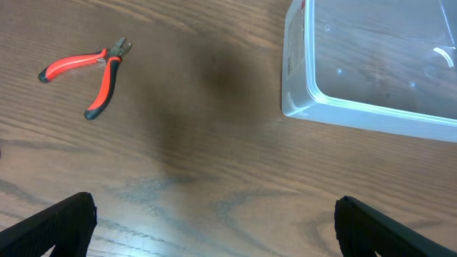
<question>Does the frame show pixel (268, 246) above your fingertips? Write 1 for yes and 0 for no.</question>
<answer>0</answer>
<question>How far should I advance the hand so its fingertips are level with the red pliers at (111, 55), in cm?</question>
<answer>23.8cm</answer>
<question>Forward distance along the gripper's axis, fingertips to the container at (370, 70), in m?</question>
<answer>0.285m</answer>
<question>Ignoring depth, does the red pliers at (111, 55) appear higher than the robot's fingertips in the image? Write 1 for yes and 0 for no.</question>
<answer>1</answer>
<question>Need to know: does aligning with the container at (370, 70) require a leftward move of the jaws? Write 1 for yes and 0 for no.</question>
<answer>0</answer>
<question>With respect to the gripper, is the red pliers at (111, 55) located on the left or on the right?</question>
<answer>Left</answer>
